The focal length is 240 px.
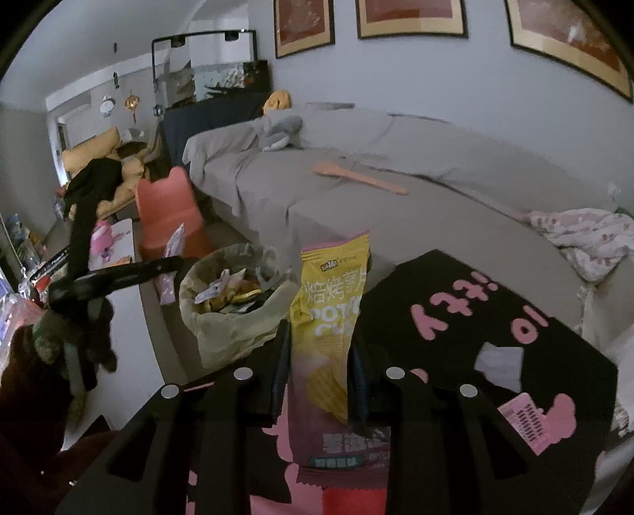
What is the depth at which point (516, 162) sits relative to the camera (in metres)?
0.650

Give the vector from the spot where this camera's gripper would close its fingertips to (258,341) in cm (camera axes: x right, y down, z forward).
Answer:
(-8.8, 7.6, 21.6)

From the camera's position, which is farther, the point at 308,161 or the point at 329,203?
the point at 308,161

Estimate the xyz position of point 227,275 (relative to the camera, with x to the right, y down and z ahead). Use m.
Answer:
(-0.173, 0.019, 0.450)

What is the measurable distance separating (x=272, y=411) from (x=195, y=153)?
178.4cm

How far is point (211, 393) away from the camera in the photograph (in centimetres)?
6.7

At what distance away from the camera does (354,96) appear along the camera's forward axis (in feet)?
4.274

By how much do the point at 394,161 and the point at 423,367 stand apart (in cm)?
105.1

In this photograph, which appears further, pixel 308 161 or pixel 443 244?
pixel 308 161

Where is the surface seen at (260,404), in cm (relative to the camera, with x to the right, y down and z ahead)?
(-1.8, 4.4, 6.8)

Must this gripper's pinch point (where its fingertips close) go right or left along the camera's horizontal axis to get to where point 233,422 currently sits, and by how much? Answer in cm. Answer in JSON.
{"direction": "left", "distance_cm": 2.4}

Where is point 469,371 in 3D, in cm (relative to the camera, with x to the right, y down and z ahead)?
(20.4, 14.1, 26.1)

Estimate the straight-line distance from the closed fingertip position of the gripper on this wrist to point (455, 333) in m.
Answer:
0.287

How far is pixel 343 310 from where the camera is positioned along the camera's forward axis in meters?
0.108

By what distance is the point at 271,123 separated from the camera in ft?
5.274

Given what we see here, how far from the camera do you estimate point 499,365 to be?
0.814 ft

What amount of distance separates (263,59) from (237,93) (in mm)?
458

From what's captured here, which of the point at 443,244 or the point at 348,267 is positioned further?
the point at 443,244

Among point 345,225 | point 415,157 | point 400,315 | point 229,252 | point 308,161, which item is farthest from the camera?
point 308,161

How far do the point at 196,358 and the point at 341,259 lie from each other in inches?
36.72

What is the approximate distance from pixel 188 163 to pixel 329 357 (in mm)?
1878

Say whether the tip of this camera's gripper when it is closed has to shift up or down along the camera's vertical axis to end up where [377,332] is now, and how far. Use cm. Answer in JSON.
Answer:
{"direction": "down", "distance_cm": 6.0}

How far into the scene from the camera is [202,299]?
0.390m

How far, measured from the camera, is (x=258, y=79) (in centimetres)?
171.3

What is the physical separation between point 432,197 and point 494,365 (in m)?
0.699

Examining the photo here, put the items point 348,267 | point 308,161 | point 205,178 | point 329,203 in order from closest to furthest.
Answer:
point 348,267
point 329,203
point 308,161
point 205,178

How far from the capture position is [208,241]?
105.6cm
